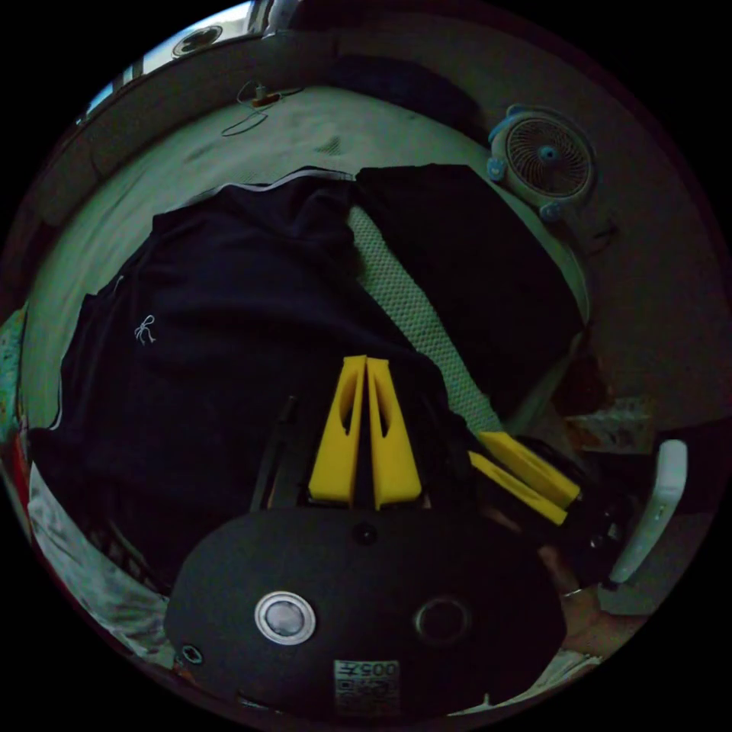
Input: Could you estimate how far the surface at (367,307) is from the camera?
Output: 303 millimetres
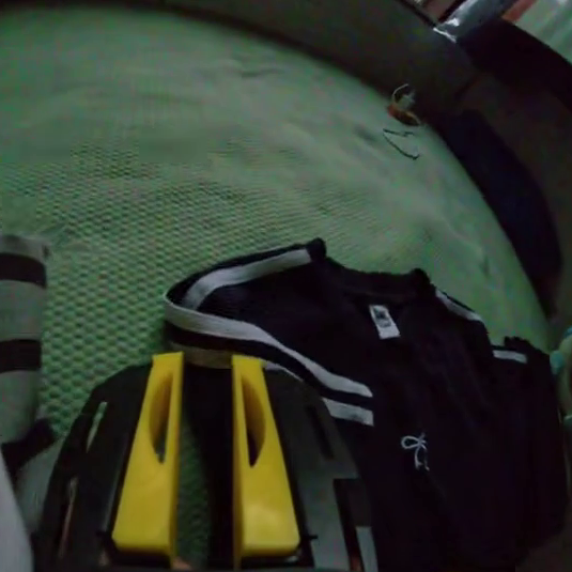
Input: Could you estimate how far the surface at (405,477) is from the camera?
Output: 306 millimetres
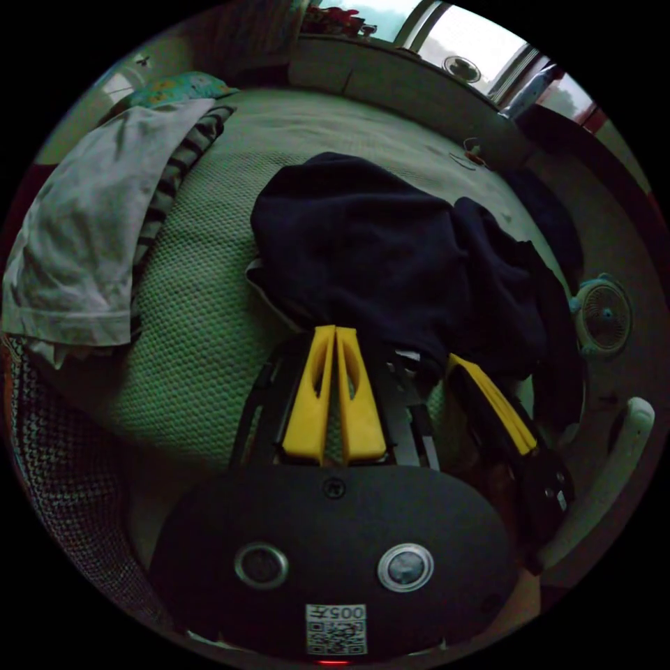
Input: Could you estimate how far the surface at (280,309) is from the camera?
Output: 231 millimetres
